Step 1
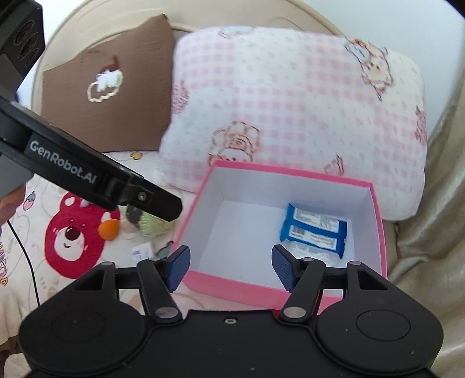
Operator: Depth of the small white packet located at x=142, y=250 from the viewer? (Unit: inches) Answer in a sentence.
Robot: From the lens, the small white packet located at x=142, y=250 is about 14.5in away.
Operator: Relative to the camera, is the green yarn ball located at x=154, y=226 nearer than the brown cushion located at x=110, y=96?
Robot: Yes.
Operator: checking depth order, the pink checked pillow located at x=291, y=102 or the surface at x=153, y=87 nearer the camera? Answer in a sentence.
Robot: Of the pink checked pillow located at x=291, y=102 and the surface at x=153, y=87, the lower depth value goes to the pink checked pillow located at x=291, y=102.
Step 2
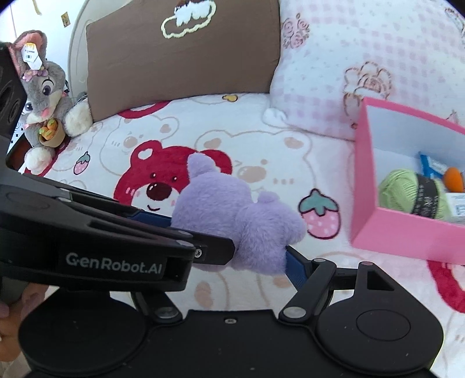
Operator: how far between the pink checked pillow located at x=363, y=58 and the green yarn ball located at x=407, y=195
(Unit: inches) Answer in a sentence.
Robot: Taking depth into account, the pink checked pillow located at x=363, y=58 and the green yarn ball located at x=407, y=195 are 10.1in apart.
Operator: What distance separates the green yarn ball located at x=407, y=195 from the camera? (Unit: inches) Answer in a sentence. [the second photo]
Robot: Along the camera's viewing axis, the green yarn ball located at x=407, y=195 is 8.1in out.
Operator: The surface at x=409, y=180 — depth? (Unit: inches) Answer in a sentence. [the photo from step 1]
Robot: The estimated depth of the surface at x=409, y=180 from the camera is 13.4in.
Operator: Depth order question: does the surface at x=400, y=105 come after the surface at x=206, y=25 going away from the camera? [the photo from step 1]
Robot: No.
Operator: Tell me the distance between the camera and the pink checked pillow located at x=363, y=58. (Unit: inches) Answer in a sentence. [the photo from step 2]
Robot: The camera's distance to the pink checked pillow located at x=363, y=58 comes out to 10.6in.
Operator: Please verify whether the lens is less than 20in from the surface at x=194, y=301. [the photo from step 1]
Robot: Yes.
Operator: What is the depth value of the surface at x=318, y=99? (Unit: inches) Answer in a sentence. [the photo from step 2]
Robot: The camera is separated from the surface at x=318, y=99 by 13.0in.
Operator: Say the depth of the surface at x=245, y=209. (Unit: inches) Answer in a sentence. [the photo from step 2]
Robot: The range from the camera to the surface at x=245, y=209 is 5.9in.
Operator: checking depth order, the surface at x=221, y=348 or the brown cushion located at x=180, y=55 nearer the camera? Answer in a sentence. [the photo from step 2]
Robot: In the comparison between the surface at x=221, y=348 and the brown cushion located at x=180, y=55, the closer to the camera is the surface at x=221, y=348.
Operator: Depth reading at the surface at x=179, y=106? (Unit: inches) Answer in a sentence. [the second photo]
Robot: The camera is separated from the surface at x=179, y=106 by 19.6in.
